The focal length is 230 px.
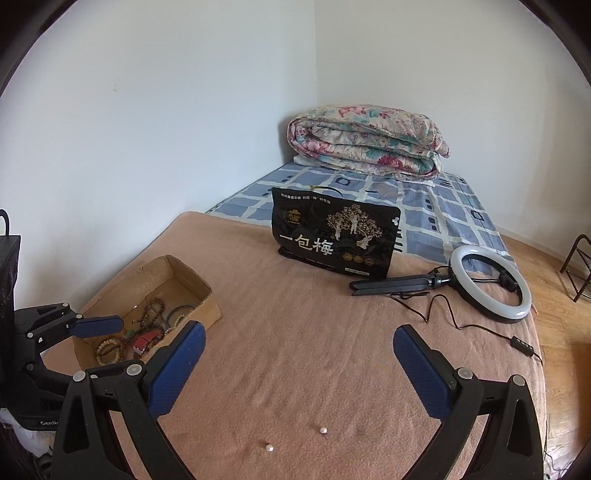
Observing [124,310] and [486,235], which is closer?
[124,310]

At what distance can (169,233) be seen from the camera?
1.832ft

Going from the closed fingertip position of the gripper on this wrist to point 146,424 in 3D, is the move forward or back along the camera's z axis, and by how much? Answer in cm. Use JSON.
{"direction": "back", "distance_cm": 9.0}

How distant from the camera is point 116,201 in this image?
1.335 ft

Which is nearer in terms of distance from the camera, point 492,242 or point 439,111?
point 492,242

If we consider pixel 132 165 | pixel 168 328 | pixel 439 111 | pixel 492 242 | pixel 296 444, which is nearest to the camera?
pixel 296 444

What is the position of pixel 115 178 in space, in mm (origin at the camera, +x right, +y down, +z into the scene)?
(-428, -183, 385)

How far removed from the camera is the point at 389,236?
1.164 feet

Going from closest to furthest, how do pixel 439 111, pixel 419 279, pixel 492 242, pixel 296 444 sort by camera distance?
pixel 296 444, pixel 419 279, pixel 492 242, pixel 439 111

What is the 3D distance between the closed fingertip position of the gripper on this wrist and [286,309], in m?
0.251

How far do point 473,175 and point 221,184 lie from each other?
146.5 centimetres

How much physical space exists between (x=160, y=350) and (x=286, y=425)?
0.225m

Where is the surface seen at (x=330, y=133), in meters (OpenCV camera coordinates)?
(0.150, -0.556, 0.912)

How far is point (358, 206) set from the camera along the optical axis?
350 millimetres

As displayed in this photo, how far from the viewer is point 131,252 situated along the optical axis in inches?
19.07

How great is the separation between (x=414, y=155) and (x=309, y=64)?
869 mm

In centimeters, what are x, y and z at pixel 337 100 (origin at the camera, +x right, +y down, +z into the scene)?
(25.9, -99.2, 118.9)

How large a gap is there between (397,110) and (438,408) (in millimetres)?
1070

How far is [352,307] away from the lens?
373 millimetres

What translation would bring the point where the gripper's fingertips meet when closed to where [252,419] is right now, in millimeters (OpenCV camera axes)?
(-57, 168, 98)

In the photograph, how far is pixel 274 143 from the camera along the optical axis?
0.977m

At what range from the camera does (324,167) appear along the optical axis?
40.50 inches

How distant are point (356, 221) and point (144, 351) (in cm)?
38.3

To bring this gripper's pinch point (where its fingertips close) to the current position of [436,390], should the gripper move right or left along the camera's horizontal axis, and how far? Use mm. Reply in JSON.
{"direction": "right", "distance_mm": 50}

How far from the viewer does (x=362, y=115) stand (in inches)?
31.73

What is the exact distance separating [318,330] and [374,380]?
0.117 meters

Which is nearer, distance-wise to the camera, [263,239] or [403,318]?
[403,318]
